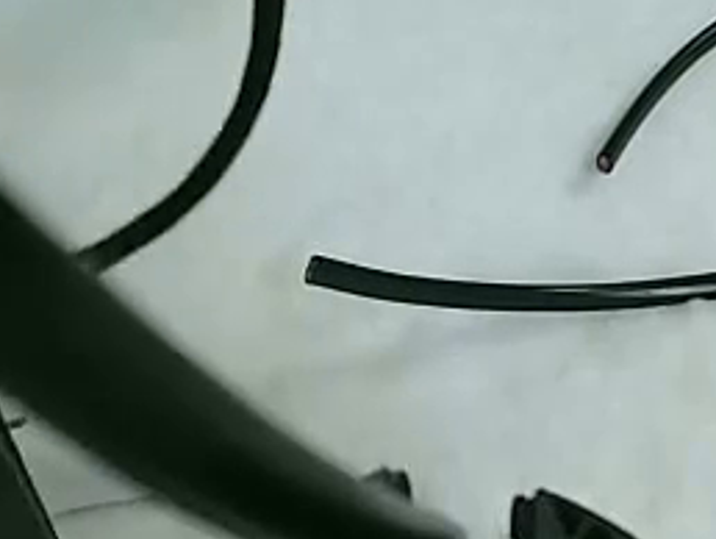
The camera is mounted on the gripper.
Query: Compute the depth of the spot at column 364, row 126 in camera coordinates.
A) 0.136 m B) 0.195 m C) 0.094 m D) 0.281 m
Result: D
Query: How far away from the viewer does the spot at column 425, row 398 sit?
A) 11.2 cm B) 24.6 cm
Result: B
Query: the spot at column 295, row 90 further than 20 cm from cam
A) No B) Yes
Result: B
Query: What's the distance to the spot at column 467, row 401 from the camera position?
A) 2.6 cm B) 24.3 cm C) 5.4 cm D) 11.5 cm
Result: B
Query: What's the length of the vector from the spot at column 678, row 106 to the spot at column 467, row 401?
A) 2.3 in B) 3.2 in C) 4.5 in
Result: B
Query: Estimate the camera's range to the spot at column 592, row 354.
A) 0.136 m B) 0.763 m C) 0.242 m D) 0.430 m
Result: C
